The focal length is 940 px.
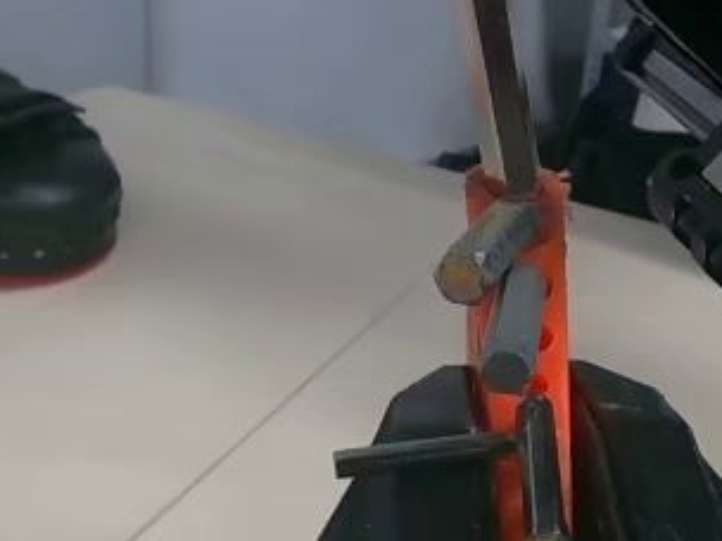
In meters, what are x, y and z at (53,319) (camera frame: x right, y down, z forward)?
(-0.150, 0.025, 0.470)

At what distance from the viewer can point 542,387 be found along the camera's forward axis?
0.078 m

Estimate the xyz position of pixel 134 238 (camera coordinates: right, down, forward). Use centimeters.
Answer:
(-13.4, -1.8, 57.0)

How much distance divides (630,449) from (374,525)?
0.022 metres

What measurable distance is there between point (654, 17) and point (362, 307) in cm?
43.2

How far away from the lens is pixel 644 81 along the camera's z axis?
133 millimetres

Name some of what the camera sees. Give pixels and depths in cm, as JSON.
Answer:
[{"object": "hex key holder", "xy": [554, 316], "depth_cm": 8.5}]

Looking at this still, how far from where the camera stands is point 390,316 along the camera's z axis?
50.3cm

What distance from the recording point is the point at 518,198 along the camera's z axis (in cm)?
9.1

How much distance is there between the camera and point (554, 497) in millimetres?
70

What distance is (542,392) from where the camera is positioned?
77 mm

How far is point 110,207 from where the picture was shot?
52.3 cm

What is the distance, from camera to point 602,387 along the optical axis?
8.5 cm
